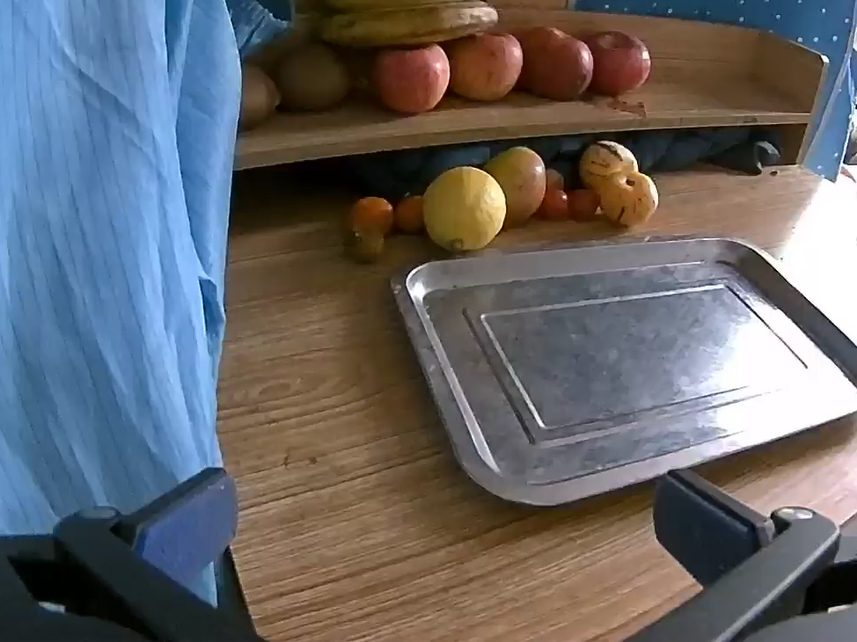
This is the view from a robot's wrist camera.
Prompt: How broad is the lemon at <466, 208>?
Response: Something like 5.3 cm.

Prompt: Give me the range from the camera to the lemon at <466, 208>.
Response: Roughly 41.0 cm from the viewpoint.

